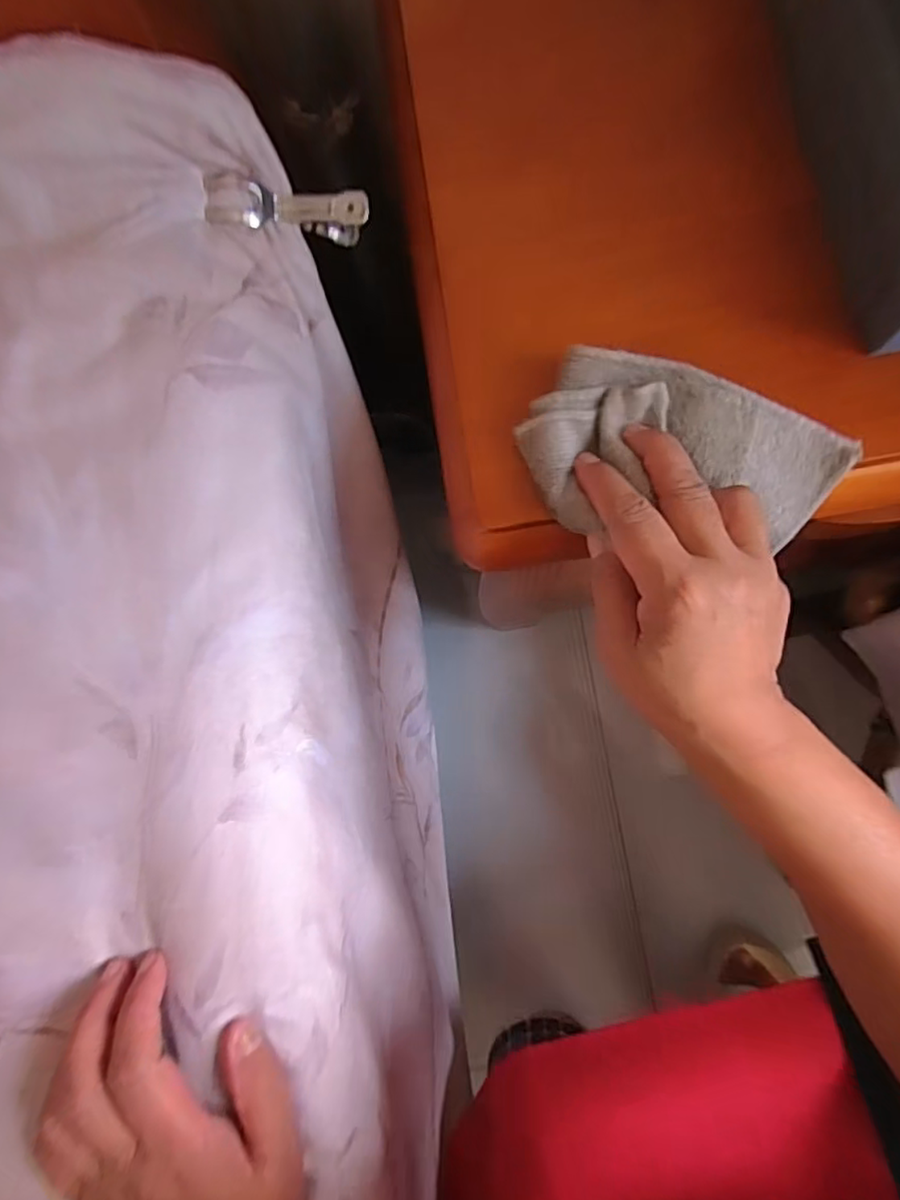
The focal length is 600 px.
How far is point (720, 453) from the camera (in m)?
0.266
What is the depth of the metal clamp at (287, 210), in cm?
32.4
